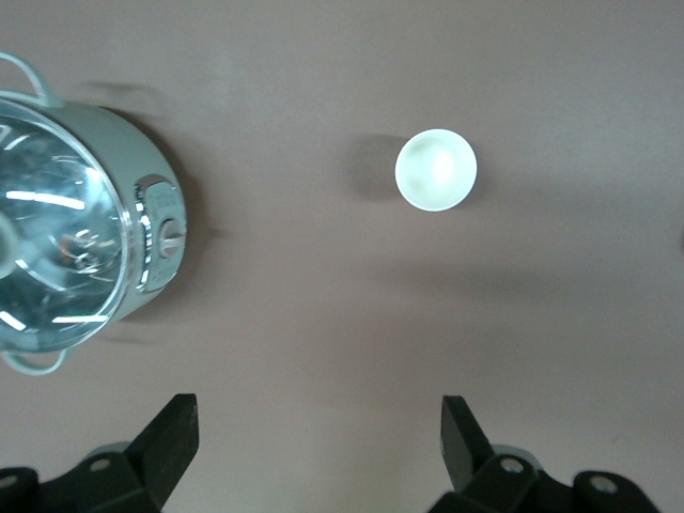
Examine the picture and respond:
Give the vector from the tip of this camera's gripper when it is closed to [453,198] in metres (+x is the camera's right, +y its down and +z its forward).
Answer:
(0.119, -0.126, 0.253)

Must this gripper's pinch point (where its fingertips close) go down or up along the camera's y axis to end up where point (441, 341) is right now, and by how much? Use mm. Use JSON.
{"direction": "down", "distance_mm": 41}

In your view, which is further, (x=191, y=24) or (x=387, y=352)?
(x=387, y=352)

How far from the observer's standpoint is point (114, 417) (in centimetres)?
59.1

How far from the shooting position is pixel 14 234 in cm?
35.7

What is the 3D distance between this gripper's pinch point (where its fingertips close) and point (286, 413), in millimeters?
442

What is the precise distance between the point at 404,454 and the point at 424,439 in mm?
38

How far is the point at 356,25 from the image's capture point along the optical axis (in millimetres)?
441

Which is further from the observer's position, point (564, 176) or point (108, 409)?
point (108, 409)

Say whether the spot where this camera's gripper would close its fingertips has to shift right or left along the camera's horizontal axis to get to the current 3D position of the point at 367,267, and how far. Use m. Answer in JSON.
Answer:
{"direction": "right", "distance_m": 0.037}

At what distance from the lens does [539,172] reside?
47.2 cm

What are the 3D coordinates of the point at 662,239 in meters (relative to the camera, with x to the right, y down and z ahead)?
(0.374, -0.025, 0.485)

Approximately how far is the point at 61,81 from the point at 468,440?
56.6 cm

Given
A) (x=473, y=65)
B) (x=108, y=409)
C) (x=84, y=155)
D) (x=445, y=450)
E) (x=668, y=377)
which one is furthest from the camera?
(x=108, y=409)

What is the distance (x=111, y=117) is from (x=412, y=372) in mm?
464

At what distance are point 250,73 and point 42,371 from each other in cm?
39.3

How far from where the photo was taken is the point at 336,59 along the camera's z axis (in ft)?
1.478

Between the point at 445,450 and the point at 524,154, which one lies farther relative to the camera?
the point at 524,154

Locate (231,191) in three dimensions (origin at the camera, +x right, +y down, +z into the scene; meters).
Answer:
(-0.136, -0.083, 0.495)

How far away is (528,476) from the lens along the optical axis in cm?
10.0

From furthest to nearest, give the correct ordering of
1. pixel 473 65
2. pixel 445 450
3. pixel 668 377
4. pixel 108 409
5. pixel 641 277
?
pixel 108 409 → pixel 668 377 → pixel 641 277 → pixel 473 65 → pixel 445 450

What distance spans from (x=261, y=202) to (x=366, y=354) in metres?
0.236

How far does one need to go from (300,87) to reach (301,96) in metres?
0.010

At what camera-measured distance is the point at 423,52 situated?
17.51 inches

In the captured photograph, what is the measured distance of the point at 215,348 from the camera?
1.813 ft

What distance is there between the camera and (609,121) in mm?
453

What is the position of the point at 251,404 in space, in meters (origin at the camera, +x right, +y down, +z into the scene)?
(-0.130, 0.199, 0.573)
